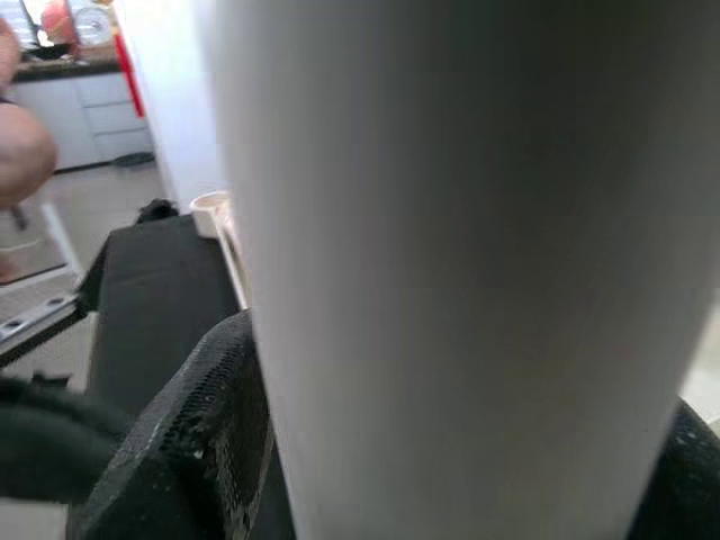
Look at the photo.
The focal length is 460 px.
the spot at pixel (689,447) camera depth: 0.06 m
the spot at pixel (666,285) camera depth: 0.05 m
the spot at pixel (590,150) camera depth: 0.04 m
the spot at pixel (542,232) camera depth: 0.04 m
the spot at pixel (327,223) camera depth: 0.05 m
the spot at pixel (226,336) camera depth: 0.07 m
